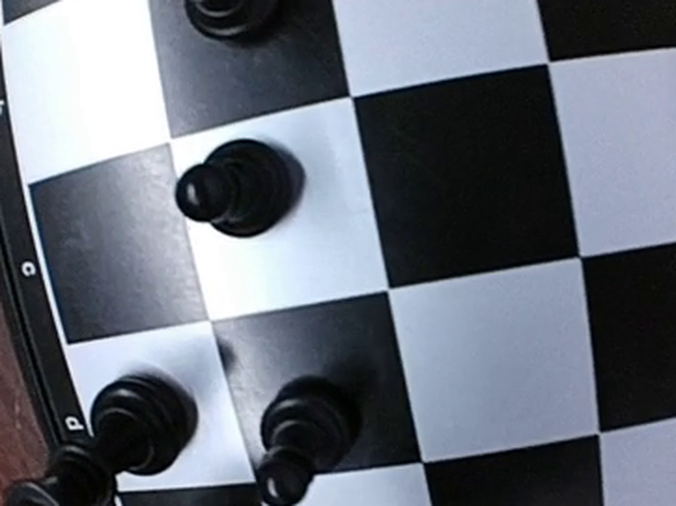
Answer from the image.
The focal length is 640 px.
[INFO] the spot at x=60, y=378/the spot at x=620, y=239 farther from lens: the spot at x=60, y=378
[INFO] the spot at x=316, y=96 camera range: 0.10 m
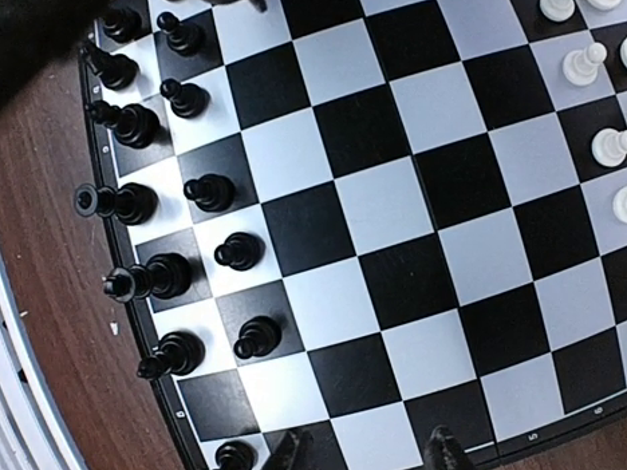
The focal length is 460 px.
[INFO] the spot at x=121, y=251/the spot at x=547, y=126 farther from lens: the spot at x=121, y=251
[INFO] the spot at x=110, y=371 camera range: 0.22 m
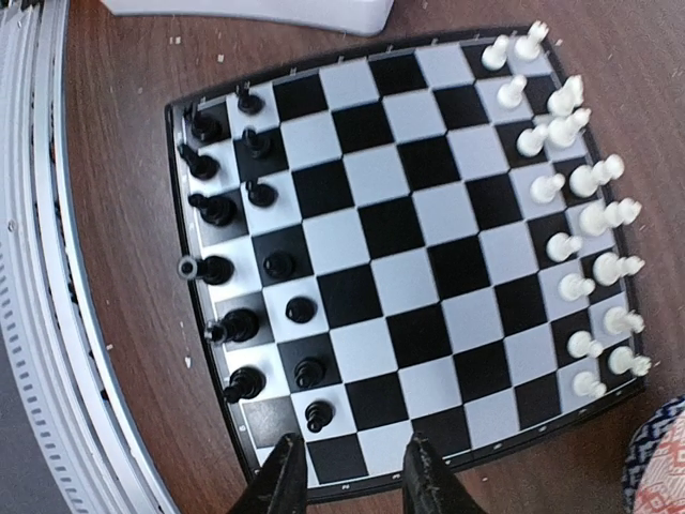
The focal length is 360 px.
[INFO] the spot at x=565, y=59/the spot at x=608, y=328 farther from lens: the spot at x=565, y=59
[INFO] the spot at x=214, y=44 camera range: 0.24 m
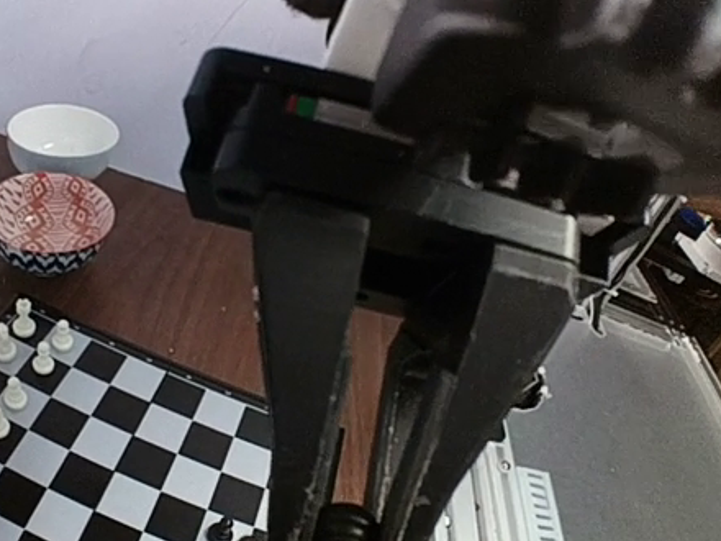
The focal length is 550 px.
[INFO] the spot at x=87, y=215/the spot at x=620, y=238 farther from lens: the spot at x=87, y=215
[INFO] the spot at x=300, y=186 camera range: 0.09 m
